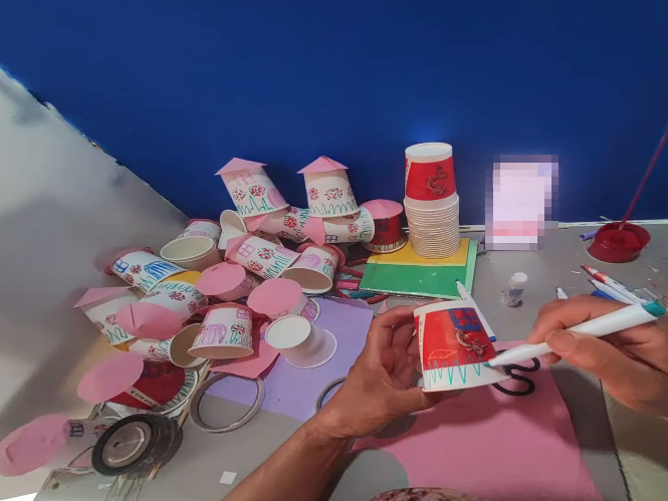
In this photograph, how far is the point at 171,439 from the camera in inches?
14.01

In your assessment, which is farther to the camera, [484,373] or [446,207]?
[446,207]

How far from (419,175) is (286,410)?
39.4 cm

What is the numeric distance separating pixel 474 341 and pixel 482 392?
0.497 ft

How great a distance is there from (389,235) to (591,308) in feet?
1.09

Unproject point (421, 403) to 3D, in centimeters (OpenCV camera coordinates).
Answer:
(6.8, 16.2, 23.1)

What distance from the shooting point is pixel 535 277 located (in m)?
0.40

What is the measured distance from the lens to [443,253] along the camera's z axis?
1.458 ft

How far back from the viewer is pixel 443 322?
0.769 ft

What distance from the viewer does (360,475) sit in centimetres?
28.0

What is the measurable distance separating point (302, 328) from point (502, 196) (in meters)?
0.33

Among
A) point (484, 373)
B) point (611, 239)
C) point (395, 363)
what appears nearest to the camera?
point (484, 373)

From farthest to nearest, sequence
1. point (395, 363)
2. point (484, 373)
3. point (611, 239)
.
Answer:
point (611, 239), point (395, 363), point (484, 373)

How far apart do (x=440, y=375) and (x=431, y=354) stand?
2.2cm

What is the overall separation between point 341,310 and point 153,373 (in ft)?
0.75

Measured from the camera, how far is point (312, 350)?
14.48 inches

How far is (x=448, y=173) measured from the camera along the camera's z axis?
36.8 centimetres

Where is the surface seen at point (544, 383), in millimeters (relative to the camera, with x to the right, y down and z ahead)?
(221, 187, 288)

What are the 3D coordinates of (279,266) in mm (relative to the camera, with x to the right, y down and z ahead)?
(-68, 30, 436)

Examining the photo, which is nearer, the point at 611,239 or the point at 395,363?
the point at 395,363

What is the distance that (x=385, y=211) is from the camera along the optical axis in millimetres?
450

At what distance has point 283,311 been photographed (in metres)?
0.40
